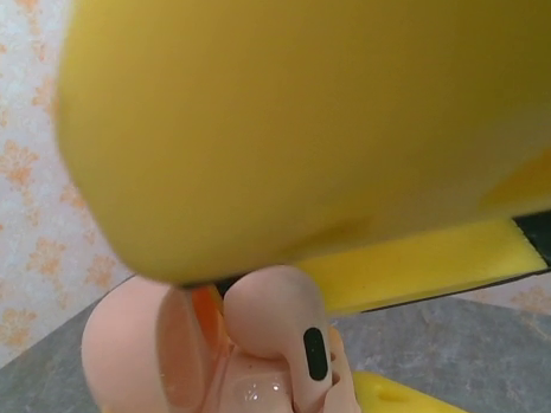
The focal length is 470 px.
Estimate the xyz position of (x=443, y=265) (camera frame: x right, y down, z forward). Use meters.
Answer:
(0.032, 0.011, 0.087)

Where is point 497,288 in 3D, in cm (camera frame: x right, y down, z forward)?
(31.1, 11.5, 64.2)

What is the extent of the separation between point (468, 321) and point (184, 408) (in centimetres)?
56.7

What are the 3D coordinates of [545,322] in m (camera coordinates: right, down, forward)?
(0.324, 0.139, 0.545)

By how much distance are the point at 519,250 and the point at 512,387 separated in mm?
451

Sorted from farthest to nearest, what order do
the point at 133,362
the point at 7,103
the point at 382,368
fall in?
the point at 7,103, the point at 382,368, the point at 133,362

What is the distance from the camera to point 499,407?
43.6cm

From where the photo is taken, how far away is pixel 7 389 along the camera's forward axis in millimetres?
512

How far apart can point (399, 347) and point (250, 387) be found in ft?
1.652

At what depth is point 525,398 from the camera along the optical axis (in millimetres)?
444

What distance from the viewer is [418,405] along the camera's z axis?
0.073 metres

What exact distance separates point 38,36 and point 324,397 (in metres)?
0.612

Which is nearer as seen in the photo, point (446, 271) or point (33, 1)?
point (446, 271)

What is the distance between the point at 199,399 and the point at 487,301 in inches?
26.51

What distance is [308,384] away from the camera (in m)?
0.065

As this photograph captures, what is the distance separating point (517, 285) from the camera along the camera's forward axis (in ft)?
2.058

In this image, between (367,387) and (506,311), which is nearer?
(367,387)

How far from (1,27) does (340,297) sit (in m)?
0.573

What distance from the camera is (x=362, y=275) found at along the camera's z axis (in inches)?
3.40

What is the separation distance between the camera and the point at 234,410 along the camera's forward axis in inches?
2.48

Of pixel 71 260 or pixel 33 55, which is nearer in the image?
pixel 33 55

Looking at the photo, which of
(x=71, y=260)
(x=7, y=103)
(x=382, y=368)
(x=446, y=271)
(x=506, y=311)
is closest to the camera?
(x=446, y=271)

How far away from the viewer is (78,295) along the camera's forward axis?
0.644 meters
